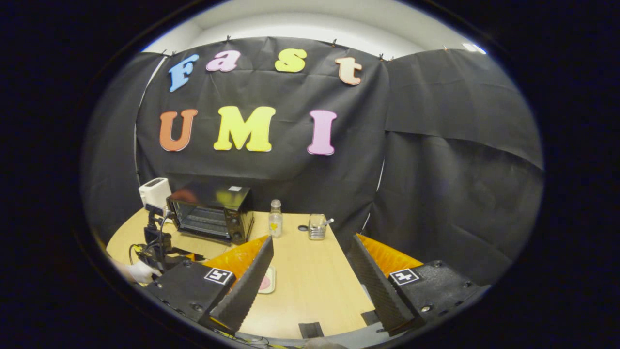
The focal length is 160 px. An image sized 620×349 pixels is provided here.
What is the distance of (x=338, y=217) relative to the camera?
0.947 m

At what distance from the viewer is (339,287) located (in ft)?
1.194

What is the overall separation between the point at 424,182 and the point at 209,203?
0.902 m

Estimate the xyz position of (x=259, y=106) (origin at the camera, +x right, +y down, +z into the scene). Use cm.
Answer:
(-27.8, -45.1, 73.6)

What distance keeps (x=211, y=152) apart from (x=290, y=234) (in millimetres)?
667

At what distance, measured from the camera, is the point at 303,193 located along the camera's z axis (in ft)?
2.896

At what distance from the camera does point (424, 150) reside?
580 mm

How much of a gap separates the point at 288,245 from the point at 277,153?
20.71 inches

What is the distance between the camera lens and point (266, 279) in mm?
368

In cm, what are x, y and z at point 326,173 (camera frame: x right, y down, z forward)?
(9.0, -3.3, 87.3)

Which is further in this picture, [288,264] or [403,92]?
[403,92]

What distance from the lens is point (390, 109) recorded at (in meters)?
0.797

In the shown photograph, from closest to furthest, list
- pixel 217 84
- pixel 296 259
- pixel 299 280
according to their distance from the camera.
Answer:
pixel 299 280 → pixel 296 259 → pixel 217 84

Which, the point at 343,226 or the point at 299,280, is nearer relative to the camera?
the point at 299,280

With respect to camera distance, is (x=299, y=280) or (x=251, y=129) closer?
(x=299, y=280)

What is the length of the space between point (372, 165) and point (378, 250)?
0.864 m

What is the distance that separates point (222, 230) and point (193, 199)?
18.6cm

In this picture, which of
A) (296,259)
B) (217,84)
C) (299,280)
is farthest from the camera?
(217,84)

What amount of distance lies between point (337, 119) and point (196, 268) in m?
0.891

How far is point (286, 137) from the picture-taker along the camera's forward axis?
0.799 meters

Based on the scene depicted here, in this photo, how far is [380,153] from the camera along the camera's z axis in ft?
2.879

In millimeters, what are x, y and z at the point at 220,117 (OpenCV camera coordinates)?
(-515, -395, 709)

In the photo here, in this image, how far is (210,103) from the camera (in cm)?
67.3
